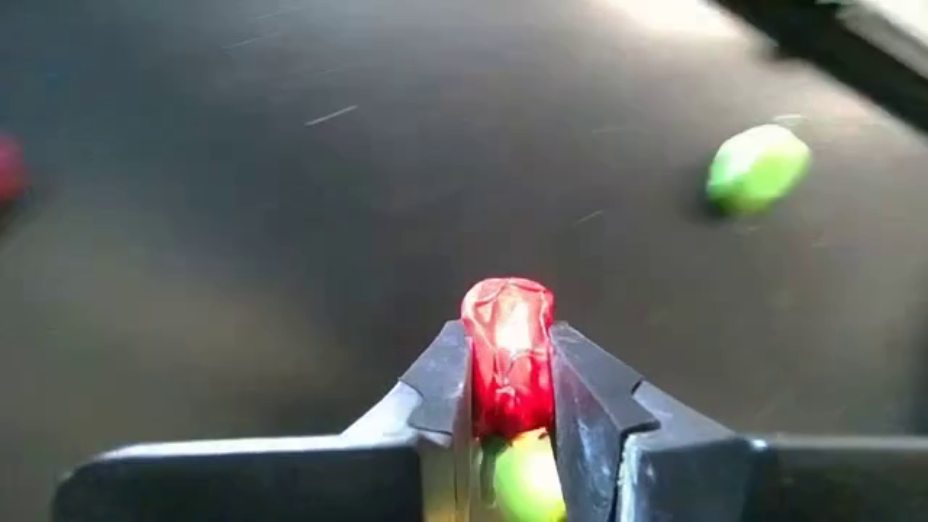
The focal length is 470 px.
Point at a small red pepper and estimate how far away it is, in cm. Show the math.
Position in the image: (508, 305)
Edge pixels: (507, 279), (507, 437)
Span in the image = 437 − 279 = 158 px
Physical span ≈ 3.5 cm
Distance from the camera = focal length × physical span / span in the image = 470 × 3.5 / 158 = 10.4 cm
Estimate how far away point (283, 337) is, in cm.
17.5
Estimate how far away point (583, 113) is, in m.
0.218
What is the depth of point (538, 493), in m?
0.157
